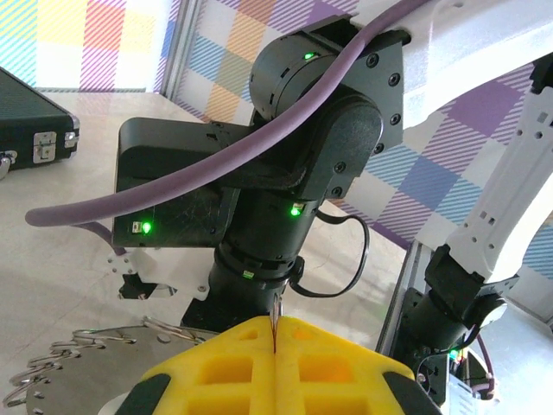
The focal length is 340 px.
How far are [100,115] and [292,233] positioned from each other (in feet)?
1.909

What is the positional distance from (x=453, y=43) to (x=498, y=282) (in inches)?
12.20

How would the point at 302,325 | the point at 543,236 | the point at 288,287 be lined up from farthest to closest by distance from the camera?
the point at 543,236 → the point at 288,287 → the point at 302,325

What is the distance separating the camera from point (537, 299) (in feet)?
2.175

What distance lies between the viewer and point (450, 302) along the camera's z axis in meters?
0.403

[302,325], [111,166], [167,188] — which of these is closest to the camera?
[302,325]

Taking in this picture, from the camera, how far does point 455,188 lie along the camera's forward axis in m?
0.689

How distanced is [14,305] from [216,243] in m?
0.219

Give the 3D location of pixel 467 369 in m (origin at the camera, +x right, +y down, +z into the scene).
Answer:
(0.265, 0.218, 0.455)

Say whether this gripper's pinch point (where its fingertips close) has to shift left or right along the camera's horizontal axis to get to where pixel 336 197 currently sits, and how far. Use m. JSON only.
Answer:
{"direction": "right", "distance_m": 0.034}

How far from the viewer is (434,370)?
0.413 meters

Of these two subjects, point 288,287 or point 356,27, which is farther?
point 288,287

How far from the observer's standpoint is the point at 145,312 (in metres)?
0.333

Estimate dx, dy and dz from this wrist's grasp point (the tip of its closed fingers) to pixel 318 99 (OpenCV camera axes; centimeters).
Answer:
(1.8, -7.9, 4.5)

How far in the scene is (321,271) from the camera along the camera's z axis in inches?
20.12

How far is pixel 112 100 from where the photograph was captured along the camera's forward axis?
71.7 cm

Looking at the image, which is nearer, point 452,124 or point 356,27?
point 356,27

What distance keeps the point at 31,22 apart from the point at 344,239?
0.664m

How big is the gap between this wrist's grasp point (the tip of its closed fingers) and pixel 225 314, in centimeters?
15.7

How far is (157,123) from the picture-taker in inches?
7.07

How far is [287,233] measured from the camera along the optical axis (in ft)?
0.680

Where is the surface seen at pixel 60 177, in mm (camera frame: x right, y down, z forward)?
(-280, -41, 445)

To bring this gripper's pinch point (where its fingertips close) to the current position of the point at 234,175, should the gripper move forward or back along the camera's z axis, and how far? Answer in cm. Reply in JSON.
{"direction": "forward", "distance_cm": 7.3}

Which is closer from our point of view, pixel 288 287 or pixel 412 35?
pixel 412 35

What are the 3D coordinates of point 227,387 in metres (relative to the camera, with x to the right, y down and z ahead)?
(-0.008, 0.032, 0.060)

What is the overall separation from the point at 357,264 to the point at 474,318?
20.5 centimetres

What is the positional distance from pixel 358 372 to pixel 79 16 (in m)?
0.796
